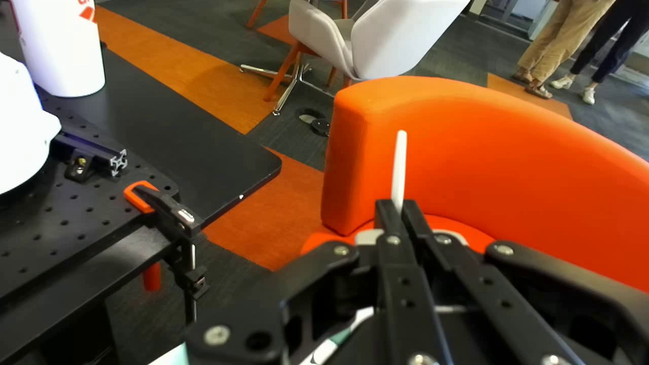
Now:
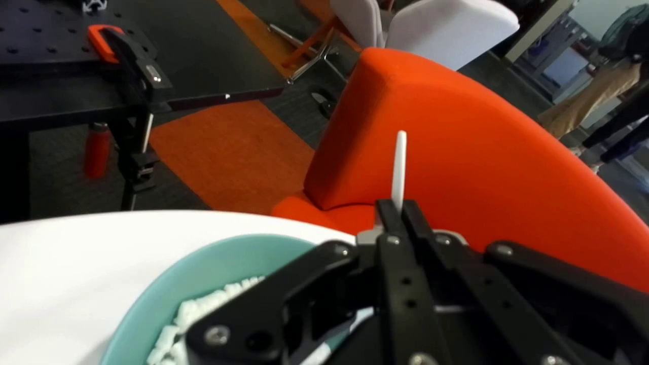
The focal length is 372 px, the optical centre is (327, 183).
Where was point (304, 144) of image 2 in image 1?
[308, 168]
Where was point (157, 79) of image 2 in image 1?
[191, 220]
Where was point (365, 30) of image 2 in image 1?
[329, 48]
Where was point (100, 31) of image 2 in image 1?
[133, 190]
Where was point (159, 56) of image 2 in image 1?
[180, 188]
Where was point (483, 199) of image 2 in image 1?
[485, 178]
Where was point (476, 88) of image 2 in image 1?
[445, 85]
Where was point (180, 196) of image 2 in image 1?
[215, 256]
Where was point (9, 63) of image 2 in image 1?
[83, 248]
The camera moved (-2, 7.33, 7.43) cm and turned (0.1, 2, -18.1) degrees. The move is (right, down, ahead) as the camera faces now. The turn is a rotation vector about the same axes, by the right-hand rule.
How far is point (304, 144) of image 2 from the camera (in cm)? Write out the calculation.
In image 1: (308, 168)
Lens distortion: small
With the camera's turn undone = (308, 168) rotated by (-0.1, -2, 18.1) degrees = (301, 161)
Shift in y = 161 - 144 = 17 px
Pixels from centre = 161 - 183 = -22 px
Depth = (focal length × move down - pixels from centre × move ahead) / shift = (372 × 7.33 - (-22) × 7.43) / 17 = (2726.76 - (-163.46)) / 17 = 2890.22 / 17 = 170.0 cm
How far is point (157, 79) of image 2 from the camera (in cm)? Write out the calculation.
In image 1: (191, 220)
Lens distortion: small
With the camera's turn undone = (191, 220) rotated by (-0.1, -2, 18.1) degrees = (171, 174)
Shift in y = 174 - 79 = 95 px
Pixels from centre = 174 - 183 = -9 px
Depth = (focal length × move down - pixels from centre × move ahead) / shift = (372 × 7.33 - (-9) × 7.43) / 95 = (2726.76 - (-66.87)) / 95 = 2793.63 / 95 = 29.4 cm
